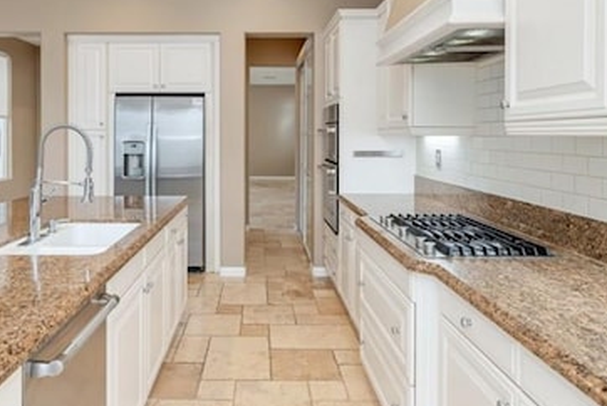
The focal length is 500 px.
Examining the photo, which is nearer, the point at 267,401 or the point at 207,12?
the point at 267,401

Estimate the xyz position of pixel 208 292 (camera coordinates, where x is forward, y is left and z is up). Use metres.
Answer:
(4.17, 0.81, -0.74)

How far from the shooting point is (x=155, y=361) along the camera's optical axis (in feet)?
7.85

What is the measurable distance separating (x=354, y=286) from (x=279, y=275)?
1660mm

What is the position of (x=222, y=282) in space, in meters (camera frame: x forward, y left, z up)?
(4.49, 0.75, -0.70)

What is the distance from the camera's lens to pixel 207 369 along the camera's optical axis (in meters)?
2.81

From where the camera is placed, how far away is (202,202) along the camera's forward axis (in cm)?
468

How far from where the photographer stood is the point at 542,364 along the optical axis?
1.16 metres

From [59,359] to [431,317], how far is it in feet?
3.92

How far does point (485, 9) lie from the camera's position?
1.75 metres

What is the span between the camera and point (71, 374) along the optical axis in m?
1.28

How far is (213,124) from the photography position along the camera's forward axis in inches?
183

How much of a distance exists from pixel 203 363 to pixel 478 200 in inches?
69.5

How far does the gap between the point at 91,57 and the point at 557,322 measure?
4.50m

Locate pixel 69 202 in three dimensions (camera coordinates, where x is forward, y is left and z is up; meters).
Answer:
(2.89, 1.43, 0.01)

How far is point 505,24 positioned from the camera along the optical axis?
69.0 inches

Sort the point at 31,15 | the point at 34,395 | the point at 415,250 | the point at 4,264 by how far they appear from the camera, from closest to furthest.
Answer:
the point at 34,395, the point at 4,264, the point at 415,250, the point at 31,15

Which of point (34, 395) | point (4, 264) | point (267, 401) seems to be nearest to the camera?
point (34, 395)

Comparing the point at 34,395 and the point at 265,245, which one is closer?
the point at 34,395

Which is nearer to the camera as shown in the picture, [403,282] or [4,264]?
[4,264]

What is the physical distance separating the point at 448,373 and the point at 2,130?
20.9ft

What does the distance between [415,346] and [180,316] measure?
1768 mm

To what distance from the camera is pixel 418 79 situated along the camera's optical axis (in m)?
2.82
